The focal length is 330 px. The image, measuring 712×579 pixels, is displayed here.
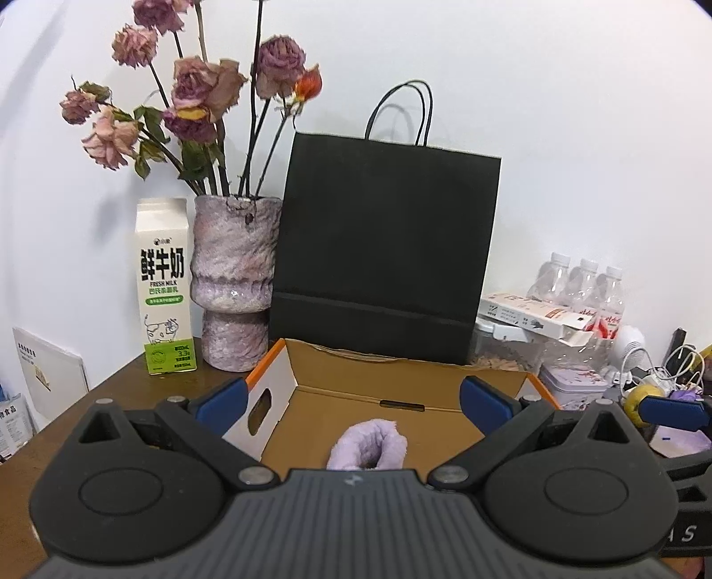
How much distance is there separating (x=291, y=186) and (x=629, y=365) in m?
0.622

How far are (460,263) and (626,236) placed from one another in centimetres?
37.7

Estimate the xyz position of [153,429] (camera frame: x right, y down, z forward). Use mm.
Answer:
(-59, 39, 79)

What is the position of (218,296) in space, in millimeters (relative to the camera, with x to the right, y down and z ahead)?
(-169, -1, 391)

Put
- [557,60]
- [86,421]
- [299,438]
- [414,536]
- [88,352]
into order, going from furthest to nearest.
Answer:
1. [88,352]
2. [557,60]
3. [299,438]
4. [86,421]
5. [414,536]

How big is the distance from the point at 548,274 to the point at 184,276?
527 mm

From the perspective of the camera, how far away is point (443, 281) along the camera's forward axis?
0.378 metres

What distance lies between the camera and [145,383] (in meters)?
0.365

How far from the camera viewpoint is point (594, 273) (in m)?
0.438

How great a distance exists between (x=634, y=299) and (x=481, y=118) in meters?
0.437

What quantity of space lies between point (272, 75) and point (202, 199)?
176 millimetres

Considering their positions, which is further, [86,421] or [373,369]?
[373,369]

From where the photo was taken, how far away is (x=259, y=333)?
1.448 feet

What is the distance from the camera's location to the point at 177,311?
15.28 inches

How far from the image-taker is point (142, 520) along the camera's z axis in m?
0.038

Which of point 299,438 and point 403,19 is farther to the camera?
point 403,19

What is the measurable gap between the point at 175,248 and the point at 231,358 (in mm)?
167

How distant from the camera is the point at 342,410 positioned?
0.389 meters

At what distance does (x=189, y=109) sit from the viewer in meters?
0.261

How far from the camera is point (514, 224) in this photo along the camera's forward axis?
461 mm

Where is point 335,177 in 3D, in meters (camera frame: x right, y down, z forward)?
(-0.022, -0.139, 0.369)

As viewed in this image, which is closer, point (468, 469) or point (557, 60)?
point (468, 469)

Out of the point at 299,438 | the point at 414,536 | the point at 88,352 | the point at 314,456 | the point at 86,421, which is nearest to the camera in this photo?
the point at 414,536
